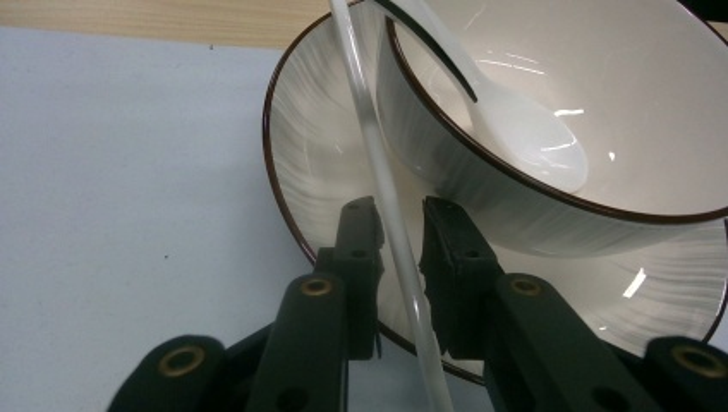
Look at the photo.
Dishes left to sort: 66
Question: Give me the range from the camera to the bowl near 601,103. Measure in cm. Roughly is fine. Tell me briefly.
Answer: 14 centimeters.

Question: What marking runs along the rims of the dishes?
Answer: A thin dark brown line

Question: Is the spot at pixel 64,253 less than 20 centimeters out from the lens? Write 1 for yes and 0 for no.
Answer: 1

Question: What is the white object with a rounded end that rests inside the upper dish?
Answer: It is a spoon.

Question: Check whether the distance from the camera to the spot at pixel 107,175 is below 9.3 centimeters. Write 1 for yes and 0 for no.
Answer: 0

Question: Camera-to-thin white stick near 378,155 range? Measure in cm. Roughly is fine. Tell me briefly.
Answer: Looks like 11 centimeters.

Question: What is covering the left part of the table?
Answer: A plain white sheet

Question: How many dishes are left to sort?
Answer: There are 66 dishes left to sort.

